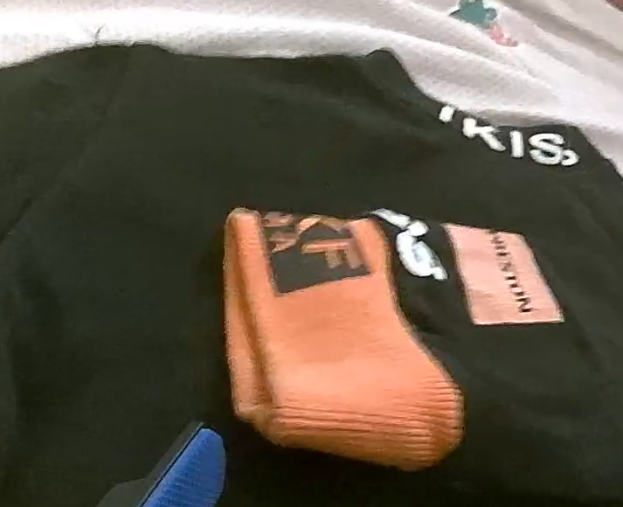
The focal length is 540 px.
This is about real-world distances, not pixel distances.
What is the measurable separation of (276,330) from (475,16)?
33.0 cm

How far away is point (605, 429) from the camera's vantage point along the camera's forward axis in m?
0.144

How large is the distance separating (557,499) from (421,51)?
0.808 feet

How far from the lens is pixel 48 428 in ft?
0.351

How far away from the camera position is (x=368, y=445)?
11.6 centimetres

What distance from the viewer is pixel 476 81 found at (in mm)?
297

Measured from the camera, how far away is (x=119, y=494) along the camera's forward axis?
0.286 feet

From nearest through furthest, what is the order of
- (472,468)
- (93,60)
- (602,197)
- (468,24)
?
1. (472,468)
2. (93,60)
3. (602,197)
4. (468,24)

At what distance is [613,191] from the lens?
0.275 metres

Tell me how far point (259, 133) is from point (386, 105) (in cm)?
7.1

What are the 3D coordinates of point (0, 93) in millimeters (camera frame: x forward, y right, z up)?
(169, -118, 58)

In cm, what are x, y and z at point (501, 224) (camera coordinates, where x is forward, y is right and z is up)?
(22.1, 8.1, 1.3)

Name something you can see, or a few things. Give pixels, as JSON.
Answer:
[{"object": "orange cuff", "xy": [335, 356]}]

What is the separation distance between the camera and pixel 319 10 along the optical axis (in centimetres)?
28.5

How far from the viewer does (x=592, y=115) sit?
32.3 cm

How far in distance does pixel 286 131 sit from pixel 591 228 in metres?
0.159

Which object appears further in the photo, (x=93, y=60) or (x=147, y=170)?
(x=93, y=60)

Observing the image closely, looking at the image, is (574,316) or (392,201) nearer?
(574,316)
